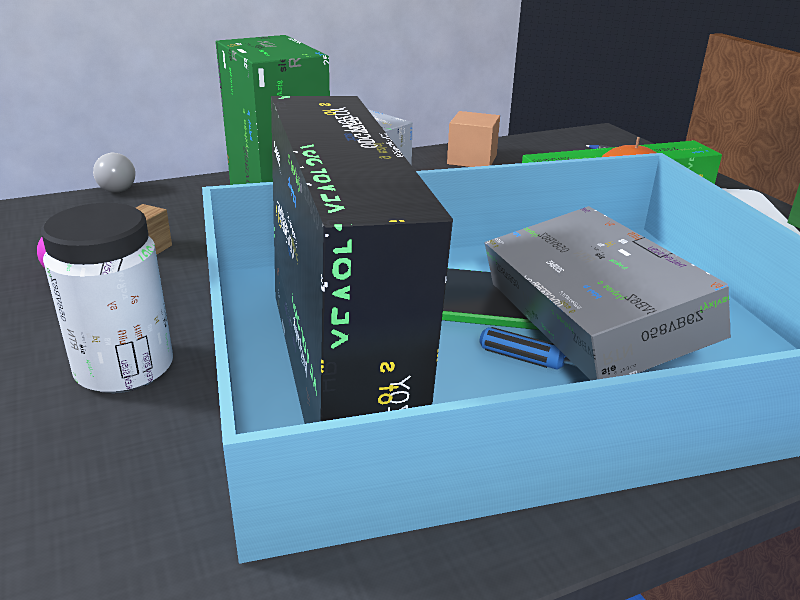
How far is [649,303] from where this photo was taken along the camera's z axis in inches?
16.63

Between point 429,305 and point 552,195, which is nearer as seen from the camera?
point 429,305

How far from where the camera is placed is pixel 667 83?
3.412 metres

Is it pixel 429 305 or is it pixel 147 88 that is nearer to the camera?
pixel 429 305

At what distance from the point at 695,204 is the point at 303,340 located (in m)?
0.374

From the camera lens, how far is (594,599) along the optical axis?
0.357m

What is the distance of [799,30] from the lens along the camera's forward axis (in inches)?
125.68

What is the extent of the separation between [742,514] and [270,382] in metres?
0.284

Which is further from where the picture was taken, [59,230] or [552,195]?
[552,195]

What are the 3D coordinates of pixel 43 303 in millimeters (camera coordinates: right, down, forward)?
(-271, 3, 555)

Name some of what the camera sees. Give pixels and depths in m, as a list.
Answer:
- box (354, 260): 0.321 m
- jar (107, 296): 0.422 m

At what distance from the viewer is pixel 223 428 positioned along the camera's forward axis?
12.66 inches

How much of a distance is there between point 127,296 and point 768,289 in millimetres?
444

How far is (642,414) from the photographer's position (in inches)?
14.61

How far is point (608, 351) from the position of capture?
0.415 meters

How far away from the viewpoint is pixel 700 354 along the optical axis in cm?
50.7

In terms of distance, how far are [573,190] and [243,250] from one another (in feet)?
0.951

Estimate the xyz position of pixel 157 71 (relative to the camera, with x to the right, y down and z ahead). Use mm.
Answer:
(-322, -304, 969)
